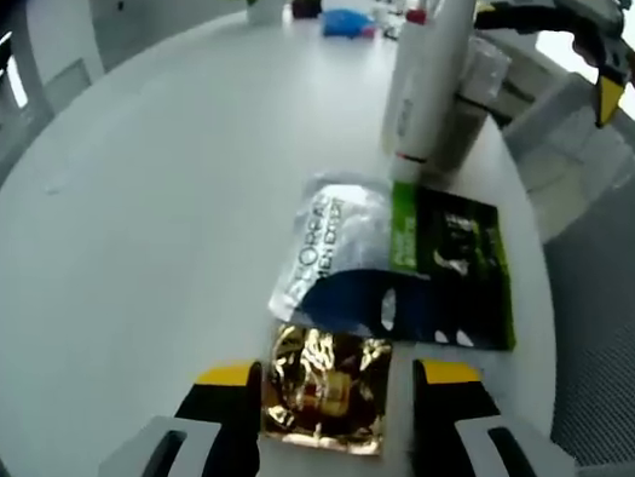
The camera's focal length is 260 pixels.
Which is at a greater distance from the camera, the surface at (x=530, y=153) or the surface at (x=132, y=245)?
surface at (x=530, y=153)
How much distance separates the camera from the surface at (x=489, y=96), in cm?
11.8
depth of the surface at (x=137, y=197)
(in cm)
18.7
what is distance between the surface at (x=132, y=315) and the surface at (x=132, y=245)
(in cm)
5.7
what is distance of the surface at (x=338, y=167) to the camera
(in cm)
20.0
I'd like the distance from the camera to the surface at (x=258, y=68). (in cm)
33.9
